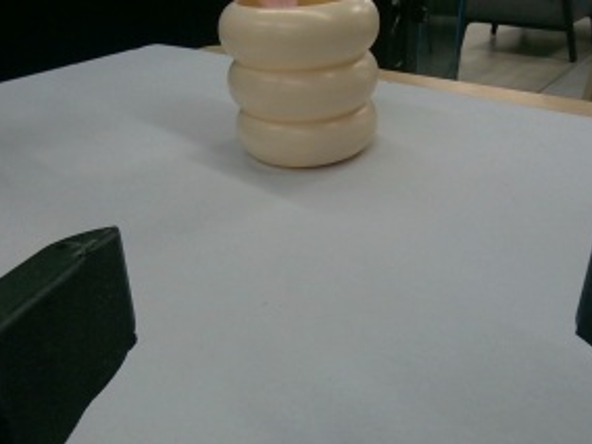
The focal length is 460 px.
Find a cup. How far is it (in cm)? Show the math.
Pixel: (303, 82)
Edges: (230, 84), (374, 84)
Apparent span = 374 - 230 = 144 px
Real span ≈ 9.4 cm
Depth = focal length * real span / apparent span = 460 * 9.4 / 144 = 30.0 cm
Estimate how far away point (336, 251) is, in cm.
23.5
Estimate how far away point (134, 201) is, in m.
0.290
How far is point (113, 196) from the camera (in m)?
0.296
